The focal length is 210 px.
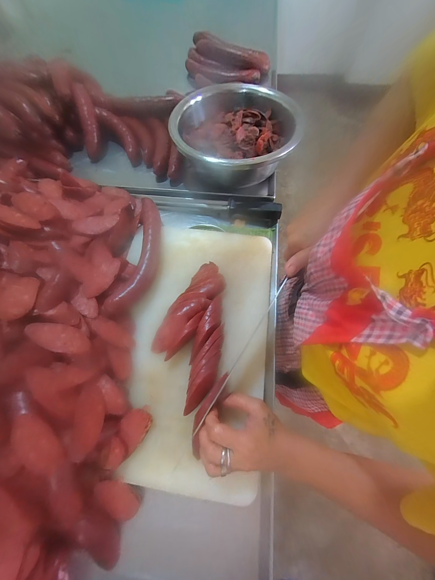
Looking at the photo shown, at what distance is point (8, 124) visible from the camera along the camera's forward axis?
503 mm

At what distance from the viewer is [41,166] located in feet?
1.76

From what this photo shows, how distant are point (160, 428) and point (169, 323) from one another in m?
0.16

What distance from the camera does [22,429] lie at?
0.25 metres

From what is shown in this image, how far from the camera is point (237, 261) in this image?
0.43 metres

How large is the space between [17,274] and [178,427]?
0.35 m

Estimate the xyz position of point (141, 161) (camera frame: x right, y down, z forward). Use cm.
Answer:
(-20.2, -34.3, 57.3)

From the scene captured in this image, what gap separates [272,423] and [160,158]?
612 mm

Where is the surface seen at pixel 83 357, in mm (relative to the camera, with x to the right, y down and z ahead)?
(-200, 101, 318)

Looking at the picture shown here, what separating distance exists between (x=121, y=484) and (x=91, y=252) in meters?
0.38

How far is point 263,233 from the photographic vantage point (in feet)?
1.57

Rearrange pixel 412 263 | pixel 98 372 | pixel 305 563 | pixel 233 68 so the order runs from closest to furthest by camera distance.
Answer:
1. pixel 412 263
2. pixel 98 372
3. pixel 233 68
4. pixel 305 563

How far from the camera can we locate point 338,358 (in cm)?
20.8

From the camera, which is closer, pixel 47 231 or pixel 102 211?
pixel 47 231

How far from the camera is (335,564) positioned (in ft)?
2.84

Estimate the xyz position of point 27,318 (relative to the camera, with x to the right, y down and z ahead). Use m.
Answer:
(-0.272, 0.042, 0.308)

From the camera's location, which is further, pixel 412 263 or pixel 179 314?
pixel 179 314

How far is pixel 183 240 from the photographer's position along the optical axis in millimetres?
450

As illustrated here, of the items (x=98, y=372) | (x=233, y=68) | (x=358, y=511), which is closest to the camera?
(x=358, y=511)

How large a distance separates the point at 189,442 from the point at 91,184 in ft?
1.86

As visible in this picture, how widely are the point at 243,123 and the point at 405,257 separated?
47.7cm

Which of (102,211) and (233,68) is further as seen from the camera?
(233,68)

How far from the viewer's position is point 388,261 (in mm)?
186
